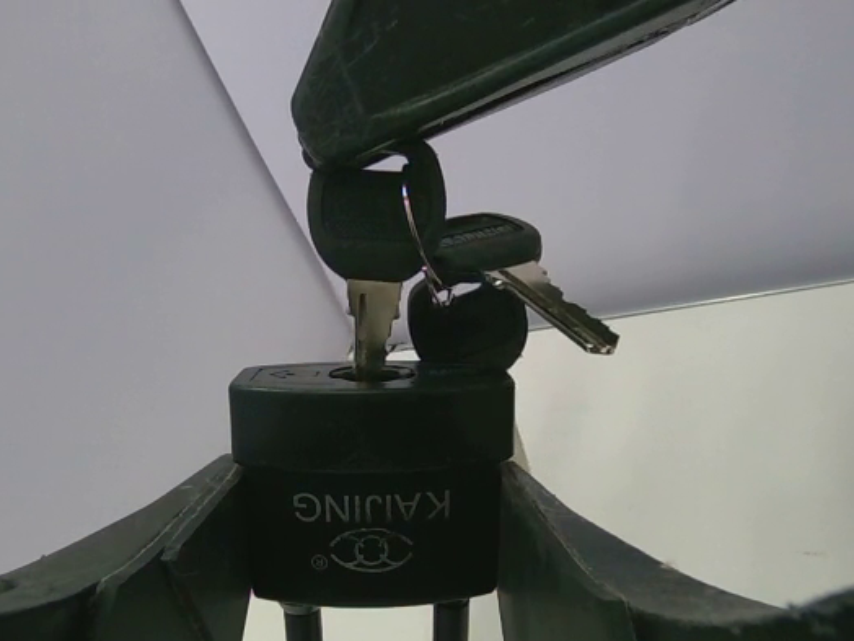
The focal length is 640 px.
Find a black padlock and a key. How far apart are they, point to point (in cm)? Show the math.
Black padlock: at (372, 480), depth ≈ 12.2 cm
Key: at (497, 248), depth ≈ 13.4 cm
Offset across the image ≈ 5.4 cm
Depth offset = 13.4 − 12.2 = 1.2 cm
Distance = √(offset across the image² + depth offset²) = √(5.4² + 1.2²) = 5.5 cm
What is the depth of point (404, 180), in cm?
11.9
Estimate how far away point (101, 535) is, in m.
0.095
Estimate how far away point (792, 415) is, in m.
0.461
